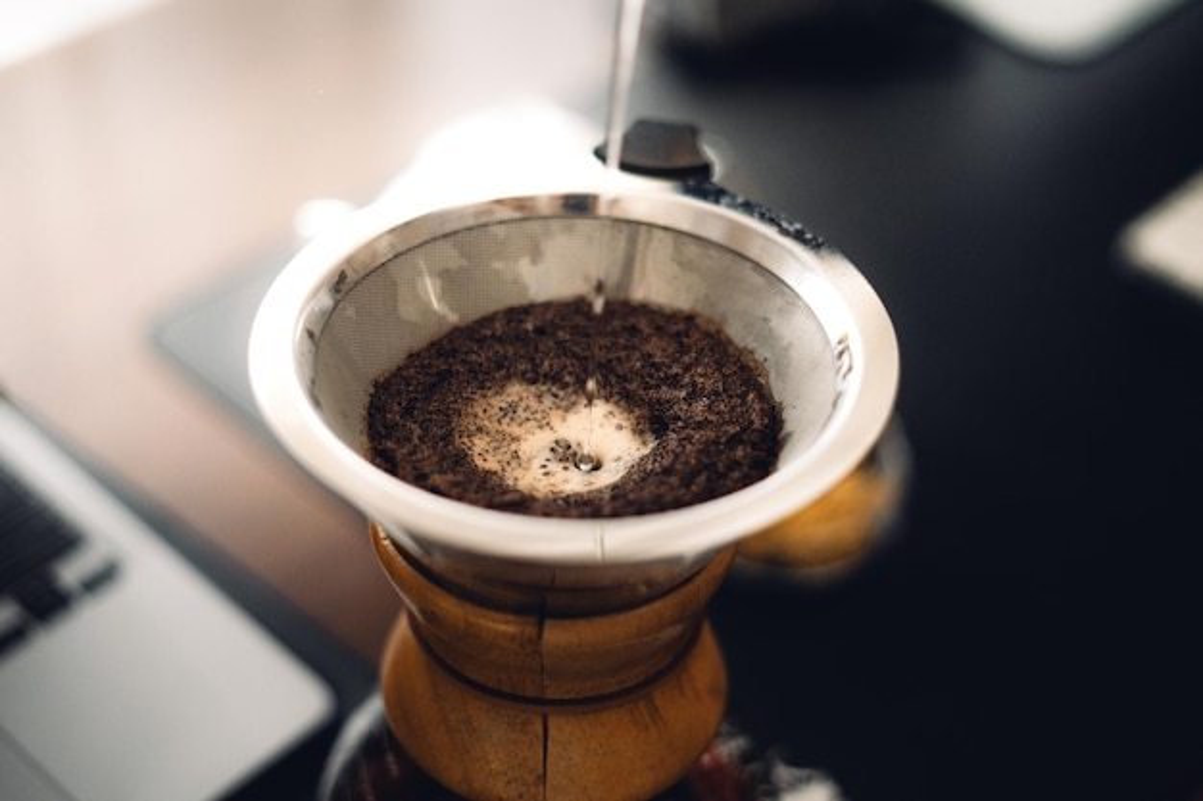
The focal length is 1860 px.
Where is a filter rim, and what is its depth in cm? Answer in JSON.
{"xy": [577, 534], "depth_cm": 32.7}
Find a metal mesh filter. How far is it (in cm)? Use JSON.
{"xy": [562, 262], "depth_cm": 40.4}
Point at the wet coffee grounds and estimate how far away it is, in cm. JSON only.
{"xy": [631, 377], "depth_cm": 39.3}
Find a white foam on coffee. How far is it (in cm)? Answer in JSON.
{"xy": [550, 438], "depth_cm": 38.6}
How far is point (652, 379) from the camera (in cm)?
39.2
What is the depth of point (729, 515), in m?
0.33
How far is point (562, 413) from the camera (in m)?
0.39
